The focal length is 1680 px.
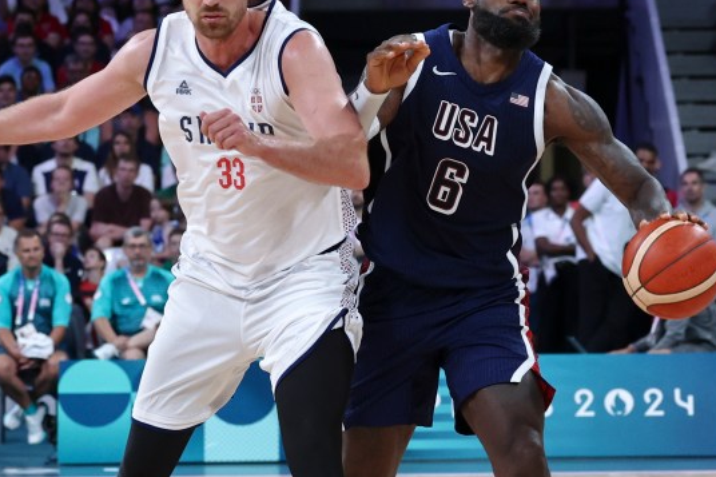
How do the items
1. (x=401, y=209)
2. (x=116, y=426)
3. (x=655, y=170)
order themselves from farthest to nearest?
(x=655, y=170) > (x=116, y=426) > (x=401, y=209)

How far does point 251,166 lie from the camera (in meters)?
4.51

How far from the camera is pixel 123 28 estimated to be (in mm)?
16945

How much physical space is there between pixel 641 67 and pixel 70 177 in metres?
6.45

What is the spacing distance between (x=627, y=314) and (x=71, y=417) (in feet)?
14.5

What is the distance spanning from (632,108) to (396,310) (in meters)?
13.9

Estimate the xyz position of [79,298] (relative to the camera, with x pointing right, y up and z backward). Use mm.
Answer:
(-2251, -486, -13568)

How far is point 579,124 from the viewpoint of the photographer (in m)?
4.92

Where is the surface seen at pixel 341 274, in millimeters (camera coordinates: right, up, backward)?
(-46, -99, -4610)

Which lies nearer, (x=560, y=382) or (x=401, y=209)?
(x=401, y=209)

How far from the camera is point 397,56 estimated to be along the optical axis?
4.37 metres

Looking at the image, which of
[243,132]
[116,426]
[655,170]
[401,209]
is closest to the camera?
[243,132]

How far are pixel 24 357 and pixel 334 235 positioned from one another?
27.4 ft

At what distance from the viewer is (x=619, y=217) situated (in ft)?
42.8

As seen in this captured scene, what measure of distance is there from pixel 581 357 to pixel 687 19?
8204mm

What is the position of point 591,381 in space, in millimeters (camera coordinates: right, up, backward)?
(1651, -1012, -11878)

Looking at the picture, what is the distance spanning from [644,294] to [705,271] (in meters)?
0.19

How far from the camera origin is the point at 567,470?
11.0 meters

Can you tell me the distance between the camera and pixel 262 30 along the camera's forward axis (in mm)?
4596

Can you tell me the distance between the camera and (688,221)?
4.87 metres

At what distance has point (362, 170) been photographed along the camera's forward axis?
4.36 m

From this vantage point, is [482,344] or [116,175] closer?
[482,344]

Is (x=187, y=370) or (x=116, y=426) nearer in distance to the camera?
(x=187, y=370)
